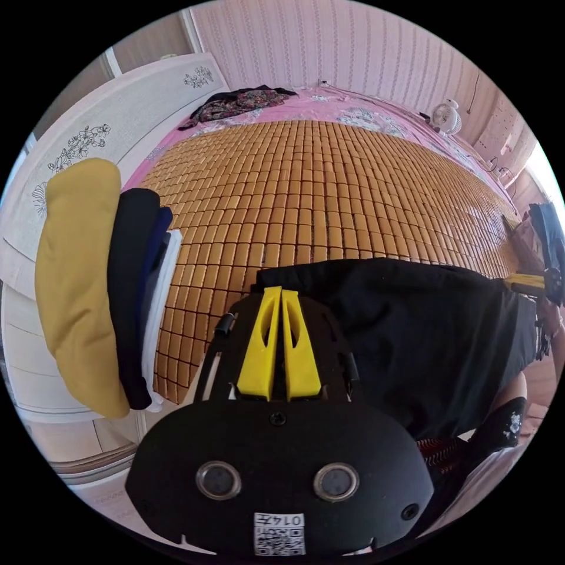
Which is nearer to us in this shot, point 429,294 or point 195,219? Point 429,294
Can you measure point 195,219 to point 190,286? 145mm
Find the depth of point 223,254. 257mm
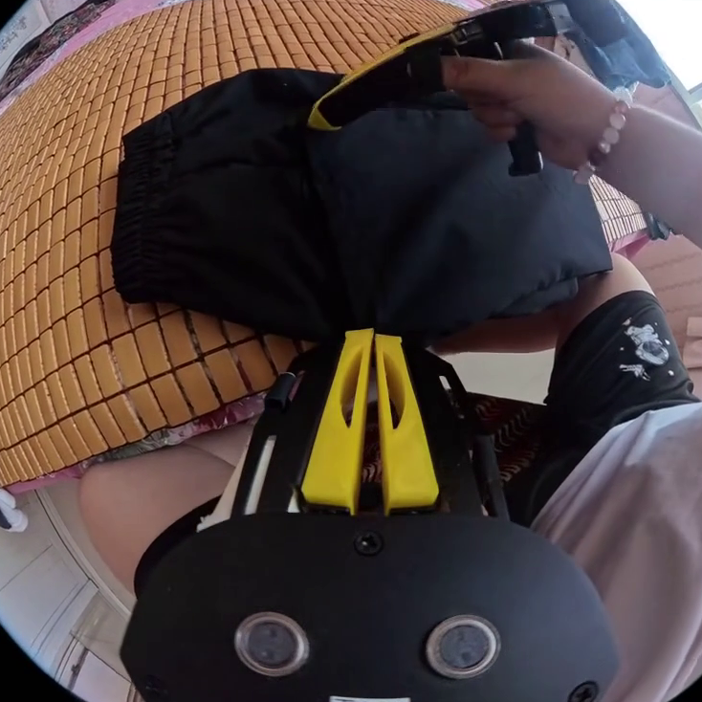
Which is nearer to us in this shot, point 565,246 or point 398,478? Point 398,478
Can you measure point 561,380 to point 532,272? 160mm
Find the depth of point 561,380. 271mm
